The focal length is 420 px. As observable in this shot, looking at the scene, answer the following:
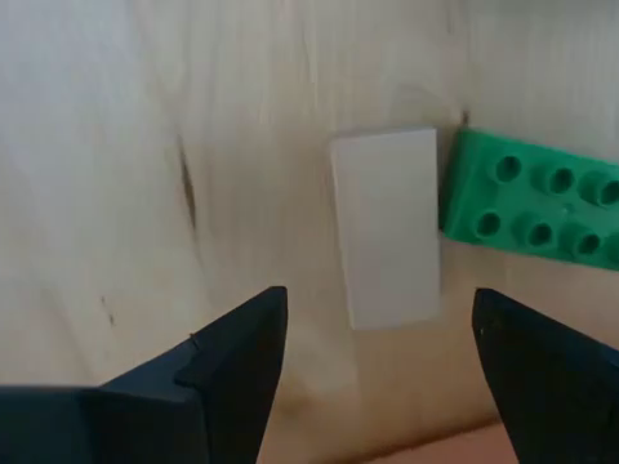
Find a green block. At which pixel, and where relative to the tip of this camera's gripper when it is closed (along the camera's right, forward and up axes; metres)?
(560, 201), offset (0.072, 0.036, 0.031)

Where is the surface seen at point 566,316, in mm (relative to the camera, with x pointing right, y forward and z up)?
(118, 180, -39)

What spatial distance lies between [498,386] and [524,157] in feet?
0.28

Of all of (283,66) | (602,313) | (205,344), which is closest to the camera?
(205,344)

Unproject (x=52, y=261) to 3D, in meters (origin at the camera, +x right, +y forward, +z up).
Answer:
(-0.098, 0.166, -0.011)

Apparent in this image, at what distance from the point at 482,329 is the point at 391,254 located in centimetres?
7.3

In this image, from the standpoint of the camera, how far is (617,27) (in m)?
0.15

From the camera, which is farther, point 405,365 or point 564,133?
point 405,365

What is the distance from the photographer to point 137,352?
0.18 meters

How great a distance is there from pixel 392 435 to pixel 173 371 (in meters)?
0.16

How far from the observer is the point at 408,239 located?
0.540 ft

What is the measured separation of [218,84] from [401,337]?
12.6cm

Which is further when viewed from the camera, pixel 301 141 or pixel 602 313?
pixel 602 313

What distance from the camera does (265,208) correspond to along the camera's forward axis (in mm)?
163

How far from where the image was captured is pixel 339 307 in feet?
0.57

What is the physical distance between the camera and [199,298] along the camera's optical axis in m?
0.17

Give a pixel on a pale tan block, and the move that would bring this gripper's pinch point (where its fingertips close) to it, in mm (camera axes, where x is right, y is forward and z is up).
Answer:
(386, 228), offset (11, 54, 21)

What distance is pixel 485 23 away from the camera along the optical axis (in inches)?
5.73

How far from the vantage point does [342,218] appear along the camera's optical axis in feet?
0.52
